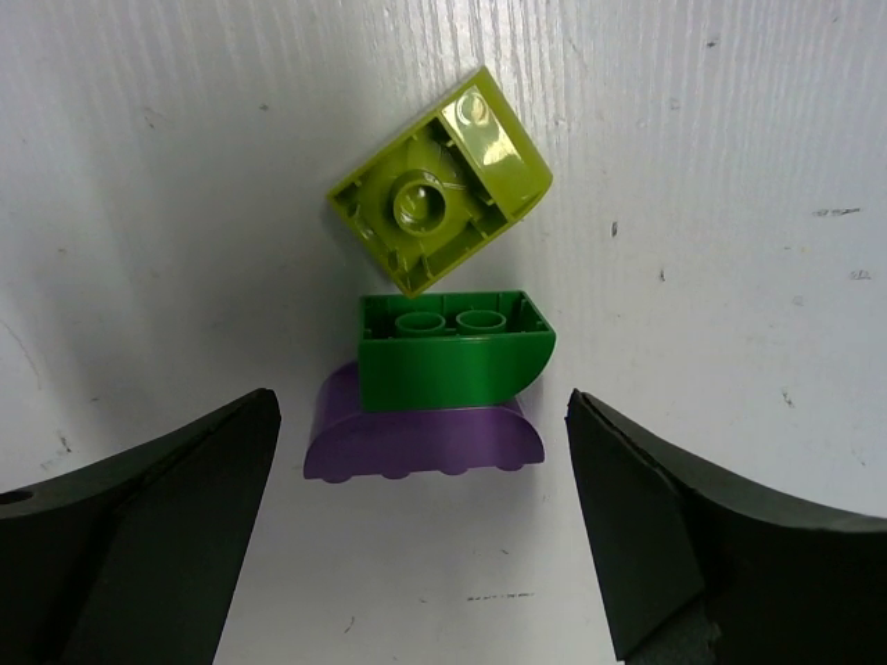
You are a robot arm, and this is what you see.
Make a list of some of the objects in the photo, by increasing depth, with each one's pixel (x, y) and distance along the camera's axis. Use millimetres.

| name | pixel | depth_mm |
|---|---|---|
| green toy block | [464, 173] | 125 |
| green toy block | [463, 349] | 128 |
| purple toy block | [347, 442] | 136 |

